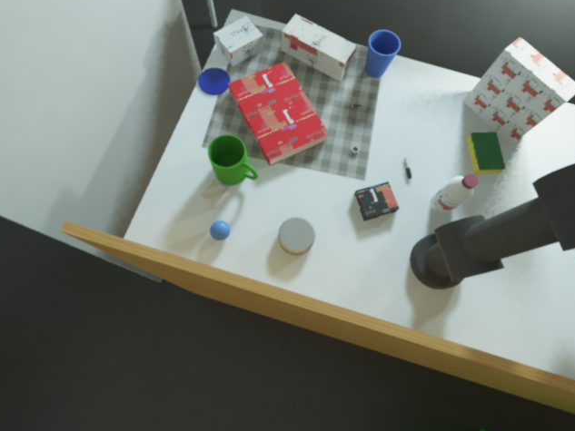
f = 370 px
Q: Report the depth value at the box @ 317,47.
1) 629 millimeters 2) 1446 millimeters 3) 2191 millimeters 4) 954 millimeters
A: 4) 954 millimeters
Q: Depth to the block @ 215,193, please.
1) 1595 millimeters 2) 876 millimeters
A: 2) 876 millimeters
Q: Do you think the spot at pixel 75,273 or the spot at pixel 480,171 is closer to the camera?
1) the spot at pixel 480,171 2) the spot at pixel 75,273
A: 1) the spot at pixel 480,171
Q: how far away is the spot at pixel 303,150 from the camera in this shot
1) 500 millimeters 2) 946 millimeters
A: 2) 946 millimeters
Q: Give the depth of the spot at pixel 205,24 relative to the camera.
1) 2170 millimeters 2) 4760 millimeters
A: 1) 2170 millimeters
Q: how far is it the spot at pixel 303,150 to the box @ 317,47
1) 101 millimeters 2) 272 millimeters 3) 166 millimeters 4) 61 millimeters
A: 2) 272 millimeters
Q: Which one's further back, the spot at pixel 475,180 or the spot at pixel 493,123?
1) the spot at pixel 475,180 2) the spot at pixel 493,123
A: 2) the spot at pixel 493,123
